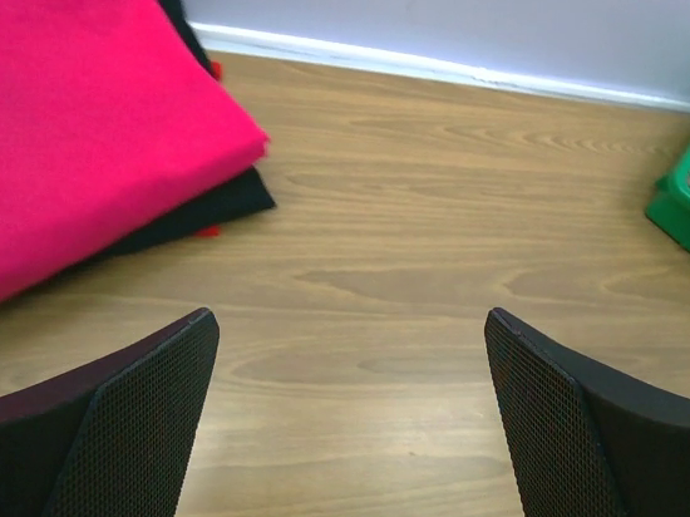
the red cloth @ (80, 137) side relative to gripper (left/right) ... left
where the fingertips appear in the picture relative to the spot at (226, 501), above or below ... above
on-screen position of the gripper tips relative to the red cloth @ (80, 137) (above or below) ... below
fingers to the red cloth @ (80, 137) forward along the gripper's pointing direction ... 0.173 metres
